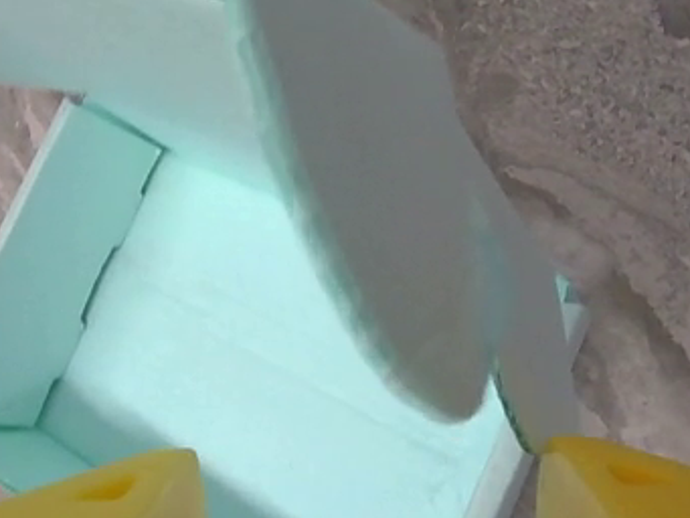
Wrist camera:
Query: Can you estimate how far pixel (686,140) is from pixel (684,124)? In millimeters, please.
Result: That's roughly 4 mm.
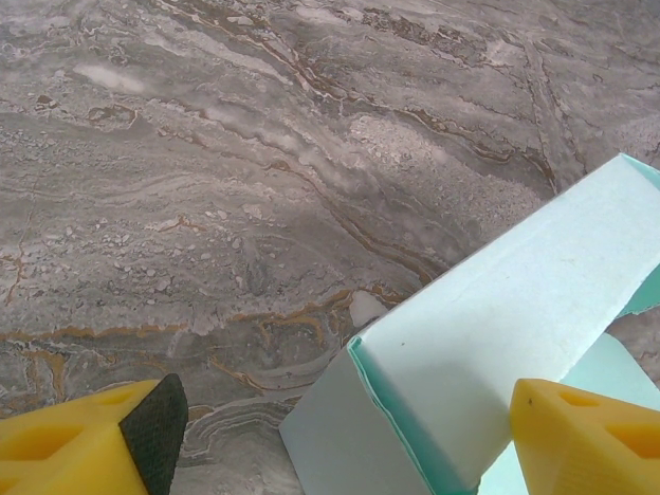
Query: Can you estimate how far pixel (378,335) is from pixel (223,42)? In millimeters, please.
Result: That's roughly 232 mm.
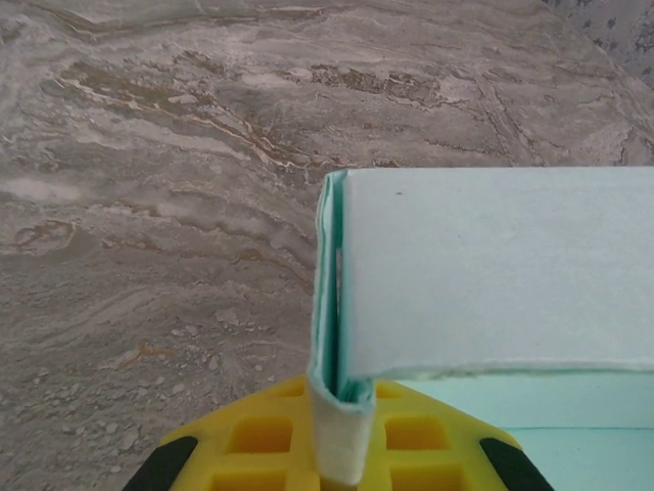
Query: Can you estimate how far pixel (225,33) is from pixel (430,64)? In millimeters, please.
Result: That's roughly 183 mm.
